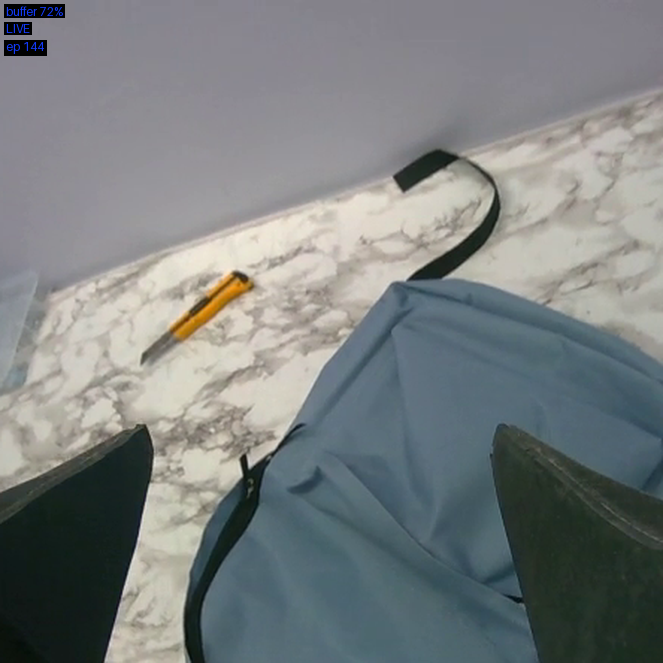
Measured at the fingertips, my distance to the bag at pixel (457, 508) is 27.8 centimetres.
